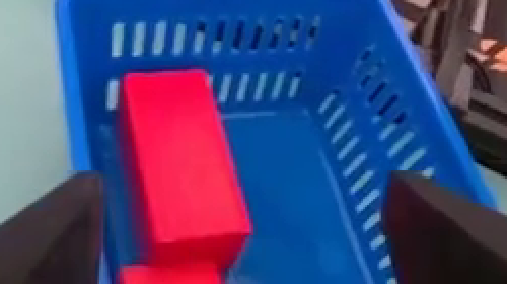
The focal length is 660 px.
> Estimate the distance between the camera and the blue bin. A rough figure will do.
about 243 mm
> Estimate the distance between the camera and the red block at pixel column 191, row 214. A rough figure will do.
about 185 mm
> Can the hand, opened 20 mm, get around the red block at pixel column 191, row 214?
no
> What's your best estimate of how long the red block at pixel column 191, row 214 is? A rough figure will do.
about 60 mm
